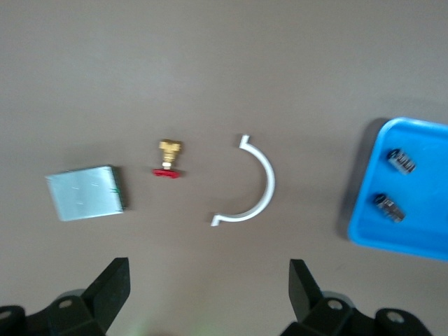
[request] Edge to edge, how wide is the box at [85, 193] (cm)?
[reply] Approx. 13.9 centimetres
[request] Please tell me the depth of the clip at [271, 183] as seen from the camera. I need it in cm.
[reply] Approx. 53.9 centimetres
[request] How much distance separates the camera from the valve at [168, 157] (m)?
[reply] Approx. 0.526 metres
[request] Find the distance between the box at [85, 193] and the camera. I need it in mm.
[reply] Approx. 538 millimetres
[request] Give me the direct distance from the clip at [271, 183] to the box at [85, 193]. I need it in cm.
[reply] Approx. 37.1 centimetres
